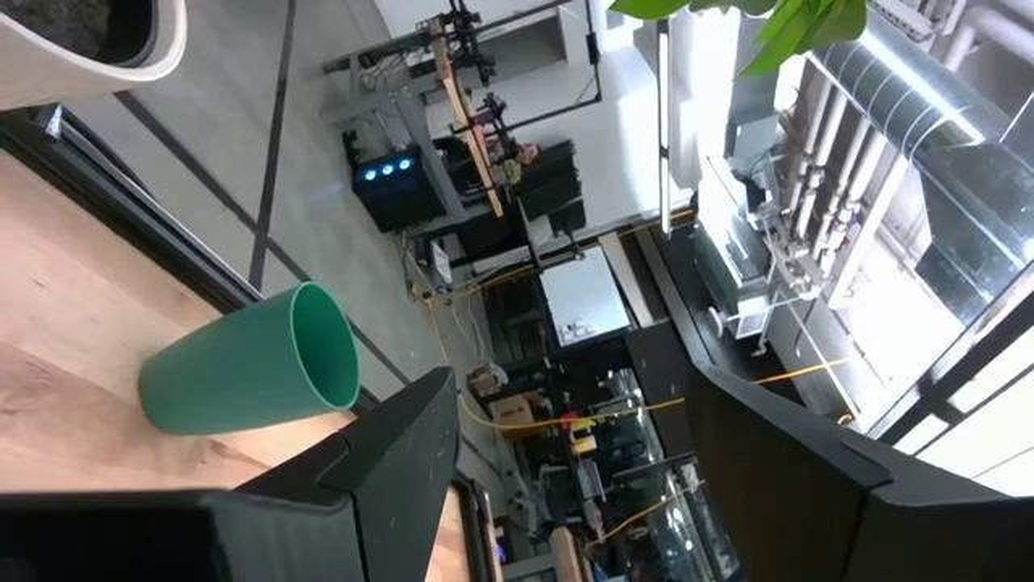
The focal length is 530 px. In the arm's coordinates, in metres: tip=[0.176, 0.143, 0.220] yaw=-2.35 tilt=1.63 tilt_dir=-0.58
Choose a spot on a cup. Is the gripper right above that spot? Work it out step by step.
Cup: pixel (256, 377)
Going straight down, the gripper lands: left of the picture
Gap right in the picture ≈ 0.002 m
Gap up in the picture ≈ 0.164 m
Picture right, in the arm's axes = (cos(yaw), sin(yaw)) = (cos(-2.35), sin(-2.35)) = (-0.703, -0.711)
Picture up, in the arm's axes = (-sin(yaw), cos(yaw)) = (0.711, -0.703)
Move = gap right · picture right + gap up · picture up = 0.002 · (-0.703, -0.711) + 0.164 · (0.711, -0.703) = (0.115, -0.117) m
New position = tip + move = (0.176, 0.143) + (0.115, -0.117) = (0.291, 0.026) m
Distance to move = √(0.115² + (-0.117)²) = 0.164 m
Lined up (within 0.02 m)? 0.164 ≥ 0.02, so no
